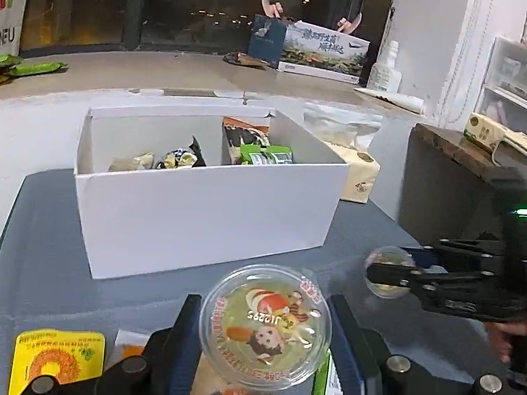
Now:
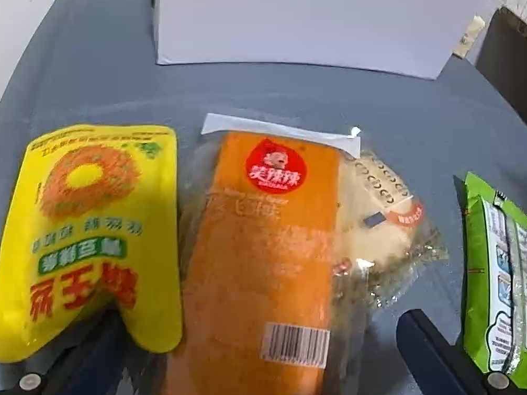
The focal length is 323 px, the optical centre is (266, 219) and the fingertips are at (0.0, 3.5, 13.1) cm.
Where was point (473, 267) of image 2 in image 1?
out of view
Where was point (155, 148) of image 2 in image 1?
[90, 352]
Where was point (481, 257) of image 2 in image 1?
out of view
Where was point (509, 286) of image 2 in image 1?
out of view
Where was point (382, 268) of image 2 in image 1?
out of view
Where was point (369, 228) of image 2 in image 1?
out of view
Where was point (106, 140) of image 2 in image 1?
[62, 345]
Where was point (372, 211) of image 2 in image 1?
[212, 390]
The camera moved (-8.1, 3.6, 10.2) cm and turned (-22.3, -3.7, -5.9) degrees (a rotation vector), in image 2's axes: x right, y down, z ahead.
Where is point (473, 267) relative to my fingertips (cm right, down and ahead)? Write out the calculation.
Match in image 1: out of view, so can't triangulate
Estimated depth: about 15.9 cm
Right of the camera: about 12.1 cm
Down from the camera: about 2.8 cm
From the fingertips = (right, down, depth) - fingertips = (12.1, 2.8, 15.9) - (0.0, 3.5, 13.1) = (12.1, -0.7, 2.8) cm
Would closing now pinch that exact spot? no
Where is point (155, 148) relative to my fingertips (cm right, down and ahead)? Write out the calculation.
Match in image 1: (90, 352)
Lens distortion: too large to triangulate
Estimated depth: about 14.6 cm
Right of the camera: about -5.3 cm
Down from the camera: about -3.4 cm
From the fingertips = (right, down, depth) - fingertips = (-5.3, -3.4, 14.6) - (0.0, 3.5, 13.1) = (-5.3, -6.9, 1.5) cm
Would closing now pinch that exact spot? no
